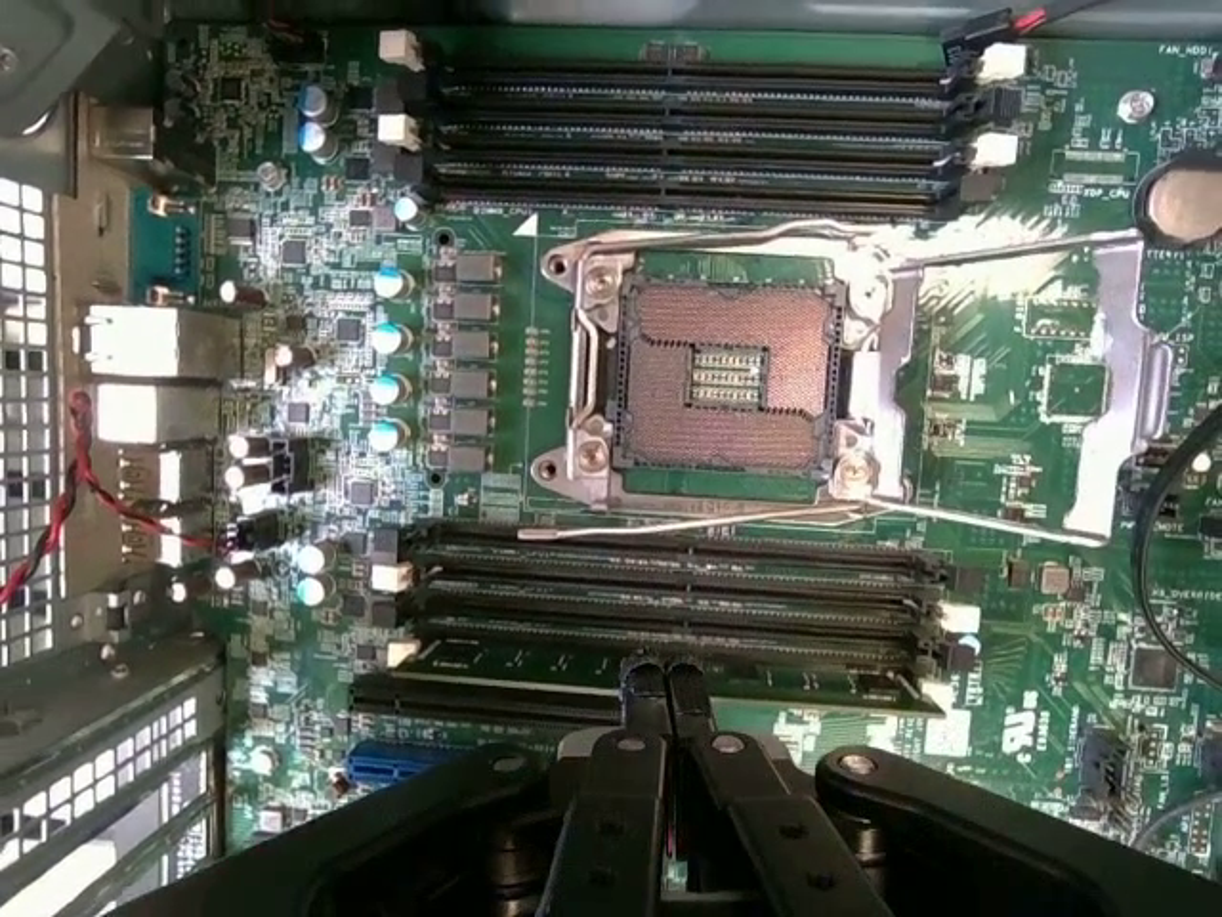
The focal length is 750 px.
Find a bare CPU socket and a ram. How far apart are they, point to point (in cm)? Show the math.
Bare CPU socket: pixel (726, 373), depth ~ 20.2 cm
Ram: pixel (573, 656), depth ~ 20.4 cm
Gap in the image plane ~ 8.7 cm
Depth gap = 20.4 - 20.2 = 0.2 cm
Distance = sqrt(gap in the image plane**2 + depth gap**2) = sqrt(8.7**2 + 0.2**2) = 8.7 cm
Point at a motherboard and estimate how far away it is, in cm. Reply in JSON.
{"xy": [1070, 631], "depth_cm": 20.2}
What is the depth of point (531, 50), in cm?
19.9
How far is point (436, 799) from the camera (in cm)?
9.1
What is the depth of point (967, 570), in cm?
18.6
